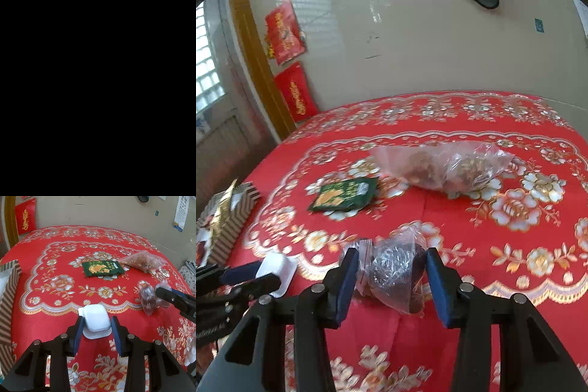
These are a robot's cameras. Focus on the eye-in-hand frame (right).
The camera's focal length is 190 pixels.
Report the depth value at the red tablecloth located at (x=545, y=272). Estimated at 0.111 metres.
Camera distance of pixel (x=472, y=199)? Estimated at 0.190 metres.
Compare the depth of pixel (x=367, y=196) and pixel (x=417, y=284). Which is farther? My answer is pixel (x=367, y=196).
In this image, which is closer: pixel (x=280, y=131) or pixel (x=509, y=264)? It looks like pixel (x=509, y=264) is nearer.
How far is pixel (x=296, y=127) from where the picture was taken? That's 0.760 metres.
